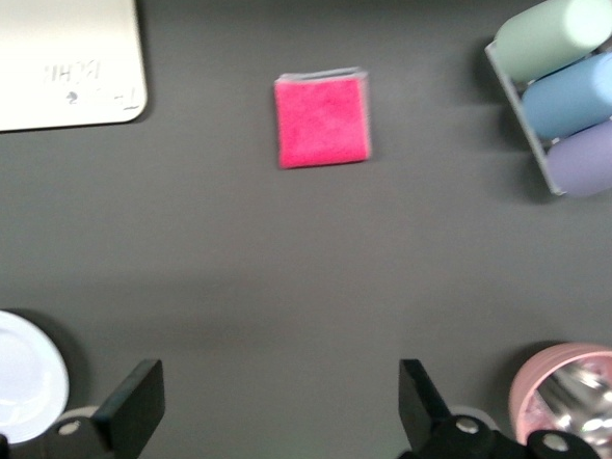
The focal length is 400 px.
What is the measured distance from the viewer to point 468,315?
588mm

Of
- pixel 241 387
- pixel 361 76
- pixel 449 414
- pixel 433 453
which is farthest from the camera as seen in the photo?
pixel 241 387

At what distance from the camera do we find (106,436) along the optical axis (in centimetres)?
11.3

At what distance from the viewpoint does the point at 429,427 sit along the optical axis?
0.113 m

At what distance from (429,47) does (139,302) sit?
1.790 ft

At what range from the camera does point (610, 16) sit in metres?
0.377

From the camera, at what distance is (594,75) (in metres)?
0.391

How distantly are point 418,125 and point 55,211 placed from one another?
53.2 centimetres

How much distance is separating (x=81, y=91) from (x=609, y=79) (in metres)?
0.625

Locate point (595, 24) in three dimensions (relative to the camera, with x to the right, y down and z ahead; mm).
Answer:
(271, -192, 378)

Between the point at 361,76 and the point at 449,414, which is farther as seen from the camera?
the point at 361,76

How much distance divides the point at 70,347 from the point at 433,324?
55.9cm

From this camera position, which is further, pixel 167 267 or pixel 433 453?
pixel 167 267

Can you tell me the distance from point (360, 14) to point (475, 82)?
6.95 inches

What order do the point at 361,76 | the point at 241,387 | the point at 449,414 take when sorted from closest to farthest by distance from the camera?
the point at 449,414 → the point at 361,76 → the point at 241,387

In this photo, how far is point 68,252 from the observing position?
590 mm

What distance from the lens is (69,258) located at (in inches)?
23.30

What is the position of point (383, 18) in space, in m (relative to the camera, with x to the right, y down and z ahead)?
(0.101, -0.275, 0.523)

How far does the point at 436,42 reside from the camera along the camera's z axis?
0.526 m

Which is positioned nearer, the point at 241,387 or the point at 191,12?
the point at 191,12

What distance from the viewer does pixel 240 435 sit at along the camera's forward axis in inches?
24.86

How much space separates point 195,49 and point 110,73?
0.402 feet

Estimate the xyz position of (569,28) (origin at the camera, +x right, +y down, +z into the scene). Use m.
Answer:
(0.248, -0.189, 0.379)
